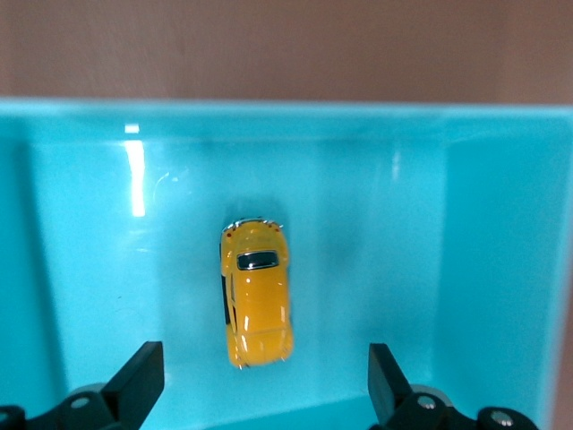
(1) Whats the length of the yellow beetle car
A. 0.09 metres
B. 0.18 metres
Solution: A.
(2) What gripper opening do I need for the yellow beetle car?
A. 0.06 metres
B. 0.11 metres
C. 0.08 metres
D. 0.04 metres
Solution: D.
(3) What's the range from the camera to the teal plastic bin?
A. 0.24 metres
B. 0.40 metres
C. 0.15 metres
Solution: A.
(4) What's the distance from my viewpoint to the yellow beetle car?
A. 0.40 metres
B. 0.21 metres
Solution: B.
